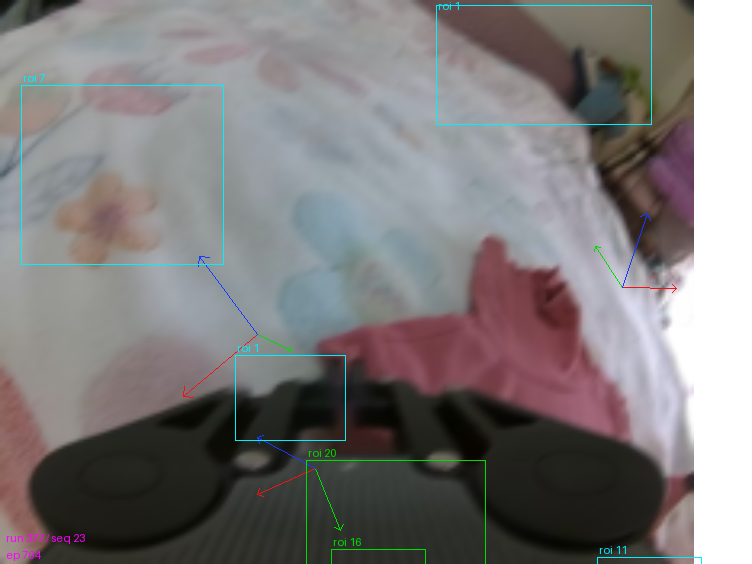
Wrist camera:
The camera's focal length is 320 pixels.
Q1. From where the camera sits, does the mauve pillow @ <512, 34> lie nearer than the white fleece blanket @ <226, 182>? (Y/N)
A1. N.

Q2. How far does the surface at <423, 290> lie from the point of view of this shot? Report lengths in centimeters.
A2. 22.7 centimeters.

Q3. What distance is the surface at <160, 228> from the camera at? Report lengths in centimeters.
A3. 15.8 centimeters.

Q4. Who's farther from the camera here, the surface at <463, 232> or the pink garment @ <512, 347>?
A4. The surface at <463, 232>.

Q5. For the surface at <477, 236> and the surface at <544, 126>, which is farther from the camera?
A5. The surface at <544, 126>.

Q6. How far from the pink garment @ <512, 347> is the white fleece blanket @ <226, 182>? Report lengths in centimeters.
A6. 24.1 centimeters.

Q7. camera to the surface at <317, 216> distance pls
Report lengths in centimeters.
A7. 22.0 centimeters.

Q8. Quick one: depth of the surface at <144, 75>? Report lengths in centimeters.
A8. 22.6 centimeters.

